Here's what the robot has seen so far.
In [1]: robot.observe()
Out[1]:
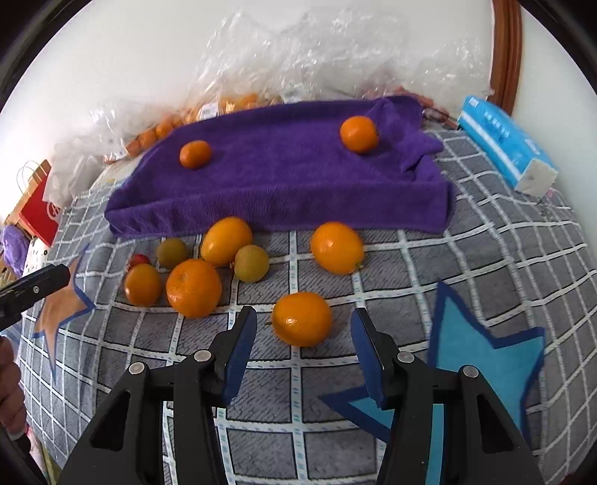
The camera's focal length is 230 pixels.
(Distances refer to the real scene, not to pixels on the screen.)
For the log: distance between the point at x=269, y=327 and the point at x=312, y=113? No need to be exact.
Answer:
28 centimeters
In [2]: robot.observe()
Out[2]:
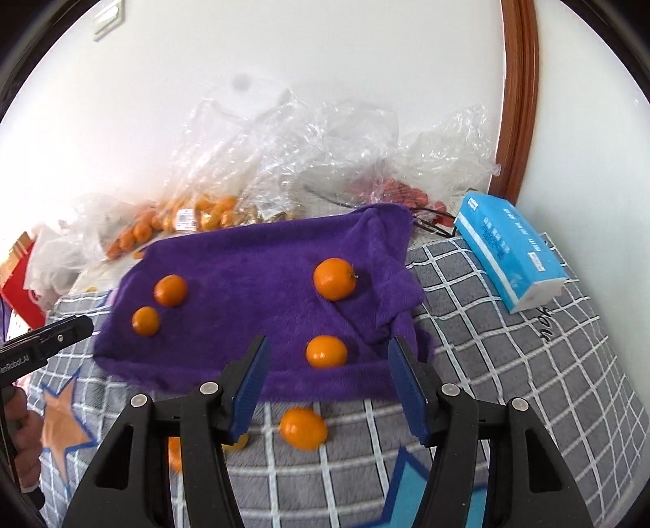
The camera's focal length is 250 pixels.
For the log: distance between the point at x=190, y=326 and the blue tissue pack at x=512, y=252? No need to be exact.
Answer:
35 centimeters
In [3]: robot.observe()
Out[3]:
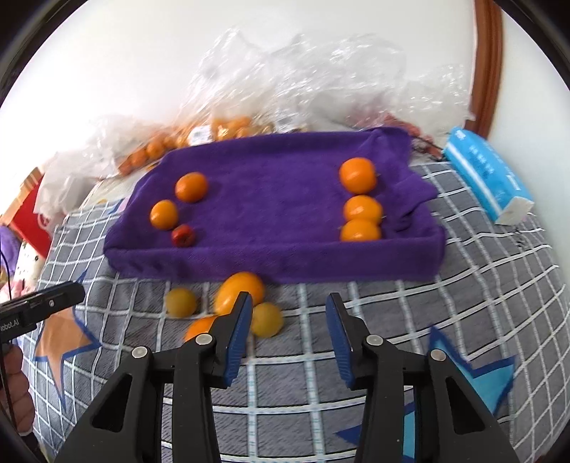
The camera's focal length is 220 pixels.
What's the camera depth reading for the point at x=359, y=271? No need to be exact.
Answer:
17 centimeters
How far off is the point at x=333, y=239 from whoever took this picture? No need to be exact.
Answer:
20 centimeters
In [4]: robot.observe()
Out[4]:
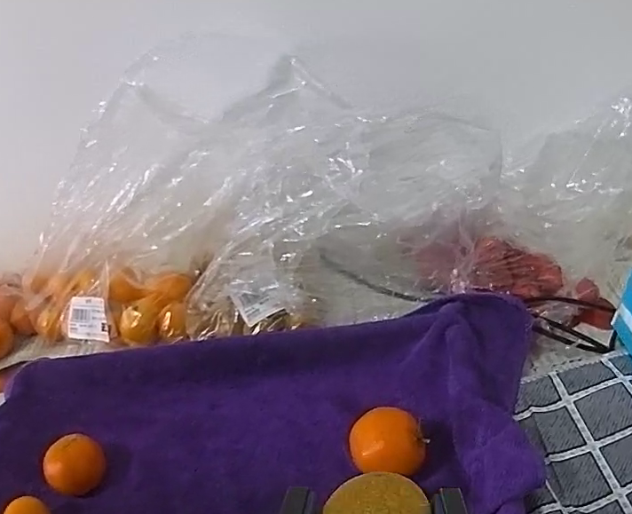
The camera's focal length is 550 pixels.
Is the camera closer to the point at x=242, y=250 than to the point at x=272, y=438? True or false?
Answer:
false
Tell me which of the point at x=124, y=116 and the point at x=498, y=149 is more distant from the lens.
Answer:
the point at x=124, y=116
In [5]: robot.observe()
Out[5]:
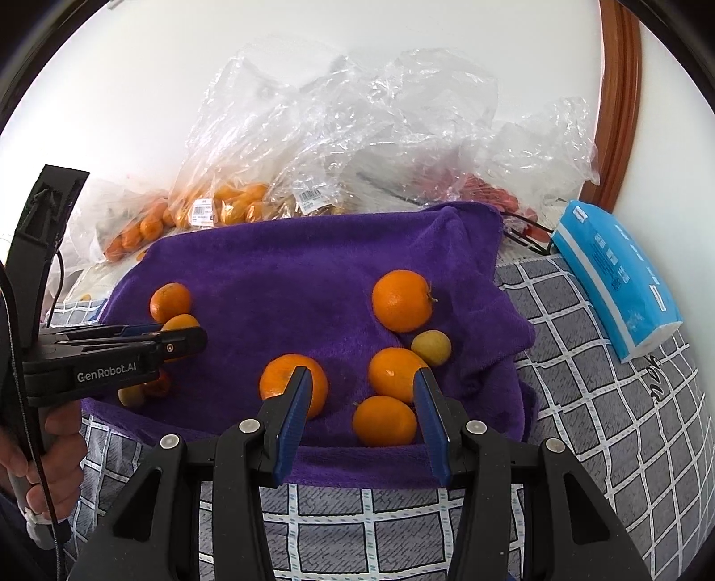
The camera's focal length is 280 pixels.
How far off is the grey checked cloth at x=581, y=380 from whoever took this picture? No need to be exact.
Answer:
15 centimeters
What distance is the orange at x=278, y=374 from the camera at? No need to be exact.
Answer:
14 centimeters
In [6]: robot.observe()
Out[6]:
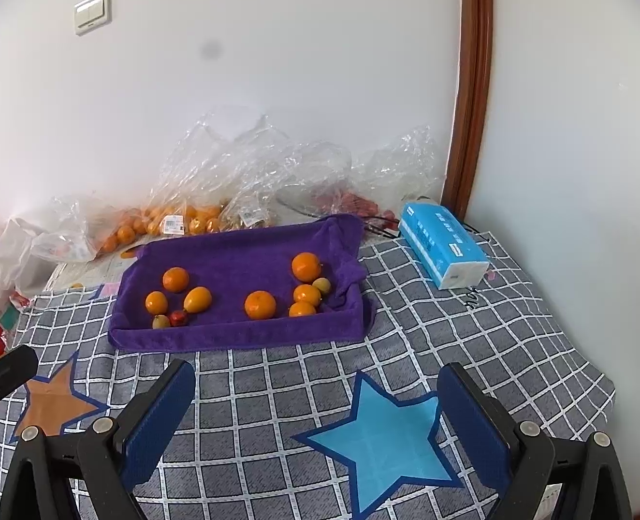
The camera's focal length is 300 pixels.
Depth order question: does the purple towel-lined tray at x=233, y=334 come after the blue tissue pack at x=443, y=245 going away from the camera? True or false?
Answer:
false
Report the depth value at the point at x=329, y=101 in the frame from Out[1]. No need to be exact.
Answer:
27 centimeters
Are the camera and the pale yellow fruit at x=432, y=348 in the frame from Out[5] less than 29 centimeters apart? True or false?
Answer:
true
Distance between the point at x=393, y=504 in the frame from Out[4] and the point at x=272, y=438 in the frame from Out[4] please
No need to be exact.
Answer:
24 centimeters
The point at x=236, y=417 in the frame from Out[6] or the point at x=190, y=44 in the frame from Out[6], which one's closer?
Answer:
the point at x=236, y=417 in the frame from Out[6]
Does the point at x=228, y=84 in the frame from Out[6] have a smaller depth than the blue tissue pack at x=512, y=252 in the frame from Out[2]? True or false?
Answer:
false
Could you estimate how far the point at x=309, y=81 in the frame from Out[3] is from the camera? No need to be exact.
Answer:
27 centimeters
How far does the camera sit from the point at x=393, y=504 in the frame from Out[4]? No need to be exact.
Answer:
10 centimeters
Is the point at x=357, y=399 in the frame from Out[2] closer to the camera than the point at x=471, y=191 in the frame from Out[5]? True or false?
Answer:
true
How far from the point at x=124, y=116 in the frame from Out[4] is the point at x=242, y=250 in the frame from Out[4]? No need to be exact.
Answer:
14 centimeters
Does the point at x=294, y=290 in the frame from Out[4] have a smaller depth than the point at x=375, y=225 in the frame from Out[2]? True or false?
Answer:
false
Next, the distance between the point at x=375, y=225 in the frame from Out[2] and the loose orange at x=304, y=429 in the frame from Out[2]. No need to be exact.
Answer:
23 centimeters
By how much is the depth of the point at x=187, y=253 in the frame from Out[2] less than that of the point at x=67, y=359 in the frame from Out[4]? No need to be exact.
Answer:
7 centimeters
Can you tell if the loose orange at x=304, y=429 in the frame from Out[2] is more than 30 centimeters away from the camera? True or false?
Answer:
false
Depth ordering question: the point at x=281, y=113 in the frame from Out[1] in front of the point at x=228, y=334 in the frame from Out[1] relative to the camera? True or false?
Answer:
false
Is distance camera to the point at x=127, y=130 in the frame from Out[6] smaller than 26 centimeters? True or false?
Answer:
false
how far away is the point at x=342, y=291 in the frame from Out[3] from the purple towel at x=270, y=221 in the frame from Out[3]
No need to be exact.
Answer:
10 centimeters
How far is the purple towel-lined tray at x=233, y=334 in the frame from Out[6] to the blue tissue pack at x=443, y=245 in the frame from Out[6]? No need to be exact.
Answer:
31 centimeters
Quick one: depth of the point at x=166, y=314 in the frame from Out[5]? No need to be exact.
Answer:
19 centimeters
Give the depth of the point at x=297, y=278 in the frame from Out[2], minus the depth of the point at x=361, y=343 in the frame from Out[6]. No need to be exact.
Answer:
-7 centimeters
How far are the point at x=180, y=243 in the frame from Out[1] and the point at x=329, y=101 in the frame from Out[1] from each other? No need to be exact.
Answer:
27 centimeters
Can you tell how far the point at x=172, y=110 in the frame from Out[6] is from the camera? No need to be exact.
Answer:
48 centimeters
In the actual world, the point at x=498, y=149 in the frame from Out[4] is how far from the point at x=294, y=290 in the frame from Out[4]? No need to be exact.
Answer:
17 centimeters
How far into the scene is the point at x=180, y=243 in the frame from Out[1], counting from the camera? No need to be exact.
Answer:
17 centimeters
